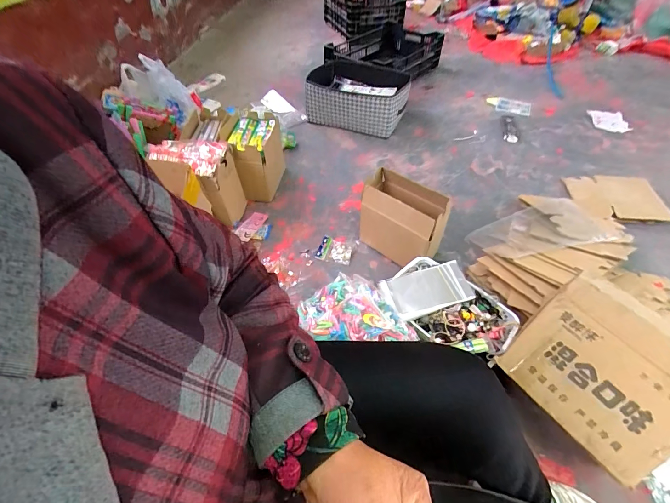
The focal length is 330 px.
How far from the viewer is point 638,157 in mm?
1394

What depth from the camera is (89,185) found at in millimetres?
169

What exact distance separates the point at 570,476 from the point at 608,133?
1485 mm

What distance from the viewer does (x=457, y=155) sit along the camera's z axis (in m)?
1.37

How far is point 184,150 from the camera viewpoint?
1.09 metres

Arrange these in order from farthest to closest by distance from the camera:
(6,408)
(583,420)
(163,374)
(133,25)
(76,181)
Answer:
1. (133,25)
2. (583,420)
3. (163,374)
4. (76,181)
5. (6,408)

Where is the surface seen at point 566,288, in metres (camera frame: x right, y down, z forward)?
(0.464, 0.074, 0.664)

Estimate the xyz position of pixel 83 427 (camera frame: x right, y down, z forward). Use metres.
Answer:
(-0.107, 0.075, 0.142)

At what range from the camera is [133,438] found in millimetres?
167

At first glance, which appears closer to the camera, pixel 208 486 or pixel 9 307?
pixel 9 307

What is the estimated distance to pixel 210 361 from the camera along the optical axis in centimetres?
22.1

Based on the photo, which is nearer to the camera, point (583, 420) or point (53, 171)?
point (53, 171)

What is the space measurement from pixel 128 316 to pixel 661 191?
5.887 ft

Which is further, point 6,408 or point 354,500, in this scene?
point 354,500

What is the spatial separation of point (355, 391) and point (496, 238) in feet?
2.55

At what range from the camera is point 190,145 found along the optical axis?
1.08m

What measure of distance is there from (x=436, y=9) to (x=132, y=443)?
2.81 meters

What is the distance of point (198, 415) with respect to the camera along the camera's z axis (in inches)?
7.82

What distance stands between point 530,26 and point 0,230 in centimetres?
267.8

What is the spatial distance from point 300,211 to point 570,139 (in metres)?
1.25

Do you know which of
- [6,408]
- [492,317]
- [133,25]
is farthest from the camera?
[133,25]

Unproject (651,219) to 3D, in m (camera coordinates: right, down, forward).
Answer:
(1.089, -0.111, 1.139)

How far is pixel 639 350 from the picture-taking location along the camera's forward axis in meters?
0.60
